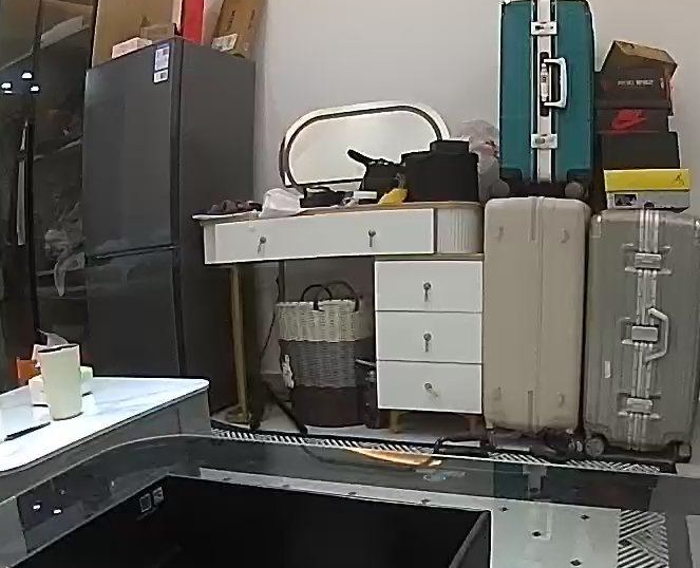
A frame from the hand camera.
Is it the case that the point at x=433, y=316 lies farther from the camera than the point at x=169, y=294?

Nope.

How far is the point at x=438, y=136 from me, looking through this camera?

2.3 metres.

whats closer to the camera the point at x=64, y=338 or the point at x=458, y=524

The point at x=458, y=524.

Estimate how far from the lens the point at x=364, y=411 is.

2.2 metres.

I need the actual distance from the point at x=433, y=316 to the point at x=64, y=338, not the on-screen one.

1.6 metres.

